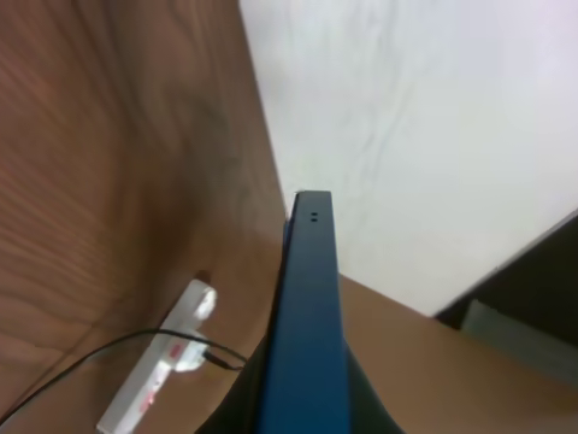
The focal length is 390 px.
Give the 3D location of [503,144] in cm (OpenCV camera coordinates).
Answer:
(19.3, -6.5, 34.0)

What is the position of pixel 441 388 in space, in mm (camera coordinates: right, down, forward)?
(326, 367, 817)

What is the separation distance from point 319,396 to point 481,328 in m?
0.943

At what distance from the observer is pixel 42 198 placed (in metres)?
0.269

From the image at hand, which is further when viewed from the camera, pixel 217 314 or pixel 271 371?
pixel 217 314

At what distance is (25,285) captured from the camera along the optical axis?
11.39 inches

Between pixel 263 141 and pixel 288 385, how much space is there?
19.50 inches

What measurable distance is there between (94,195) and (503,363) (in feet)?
2.863

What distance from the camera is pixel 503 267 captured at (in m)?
0.532

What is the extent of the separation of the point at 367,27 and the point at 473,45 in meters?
0.082

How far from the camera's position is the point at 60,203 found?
285 millimetres

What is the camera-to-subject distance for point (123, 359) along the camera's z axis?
0.464 m

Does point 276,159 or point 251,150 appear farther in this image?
point 276,159

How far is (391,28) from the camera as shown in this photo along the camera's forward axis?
293 millimetres

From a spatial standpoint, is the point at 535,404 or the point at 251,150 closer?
the point at 251,150

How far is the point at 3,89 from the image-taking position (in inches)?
8.49

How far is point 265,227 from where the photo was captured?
72.0 cm
